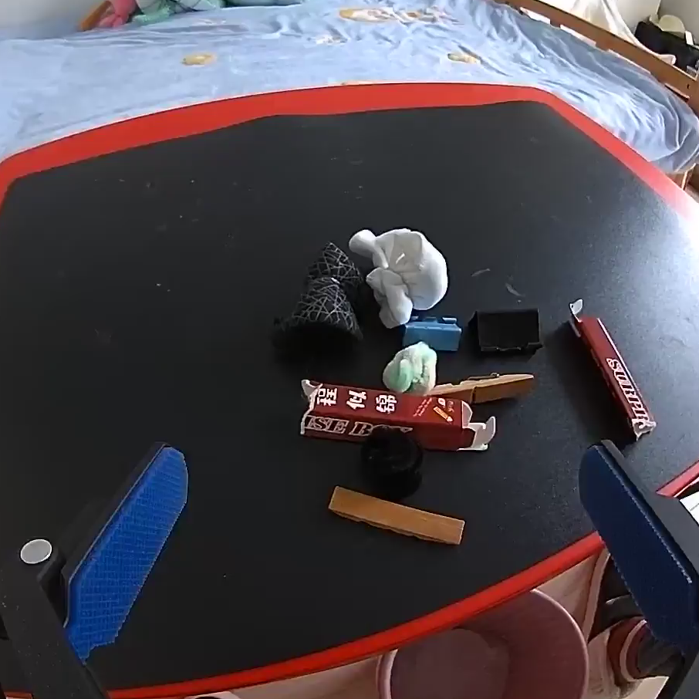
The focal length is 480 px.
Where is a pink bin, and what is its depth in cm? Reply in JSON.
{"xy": [546, 681], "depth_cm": 38.5}
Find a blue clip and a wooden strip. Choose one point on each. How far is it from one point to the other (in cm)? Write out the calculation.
Blue clip: pixel (439, 333), depth ≈ 26.0 cm
Wooden strip: pixel (383, 514), depth ≈ 19.6 cm
Gap in the image plane ≈ 8.4 cm
Depth gap = 26.0 − 19.6 = 6.4 cm
Total distance = √(gap in the image plane² + depth gap²) = √(8.4² + 6.4²) = 10.6 cm
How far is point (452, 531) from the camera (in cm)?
19.2
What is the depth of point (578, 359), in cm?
27.0
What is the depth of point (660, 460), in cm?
22.6
